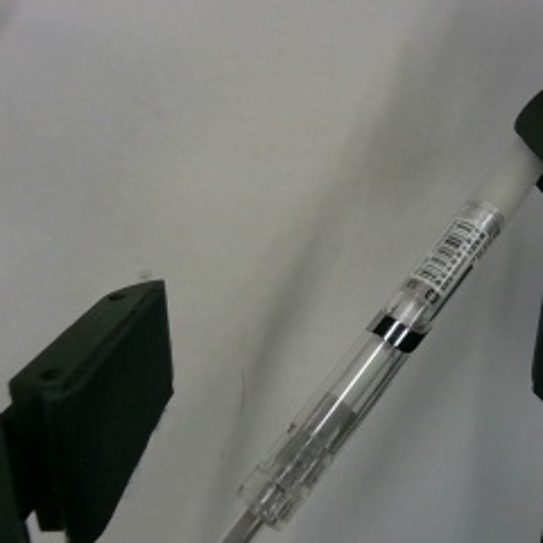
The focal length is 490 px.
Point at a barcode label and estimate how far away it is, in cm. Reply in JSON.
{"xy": [464, 240], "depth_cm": 11.4}
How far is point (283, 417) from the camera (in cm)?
16.8
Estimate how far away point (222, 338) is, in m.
0.17
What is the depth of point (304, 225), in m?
0.19
